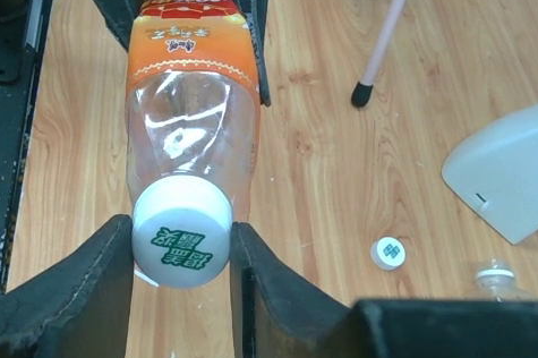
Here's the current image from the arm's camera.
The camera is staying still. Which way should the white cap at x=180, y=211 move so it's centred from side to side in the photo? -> right
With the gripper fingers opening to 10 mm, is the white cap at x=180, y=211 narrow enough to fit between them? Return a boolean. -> False
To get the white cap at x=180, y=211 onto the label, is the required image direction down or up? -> up
